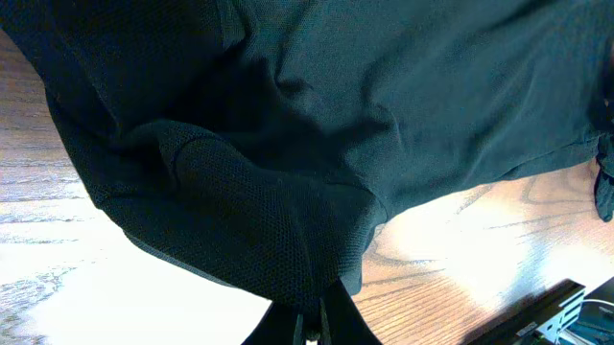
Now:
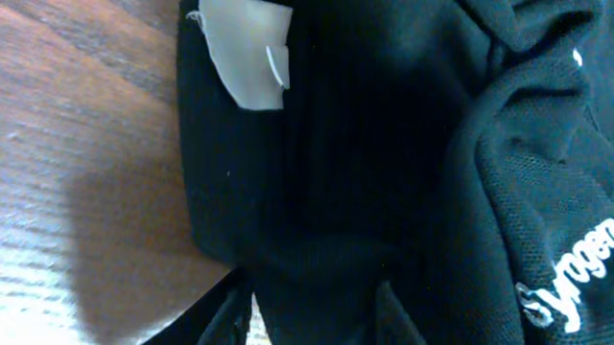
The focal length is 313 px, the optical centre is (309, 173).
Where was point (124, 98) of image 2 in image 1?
out of view
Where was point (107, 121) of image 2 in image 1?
out of view
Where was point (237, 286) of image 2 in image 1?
on the gripper
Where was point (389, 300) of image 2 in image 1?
on the gripper
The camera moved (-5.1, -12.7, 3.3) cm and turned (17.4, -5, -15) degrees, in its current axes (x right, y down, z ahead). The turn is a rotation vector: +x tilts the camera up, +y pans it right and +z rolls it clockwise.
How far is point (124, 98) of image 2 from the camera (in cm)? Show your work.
In image 1: out of view, so can't triangulate
Estimated depth ~ 8.6 cm
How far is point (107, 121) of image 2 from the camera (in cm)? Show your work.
In image 1: out of view, so can't triangulate
Estimated depth ~ 8.5 cm
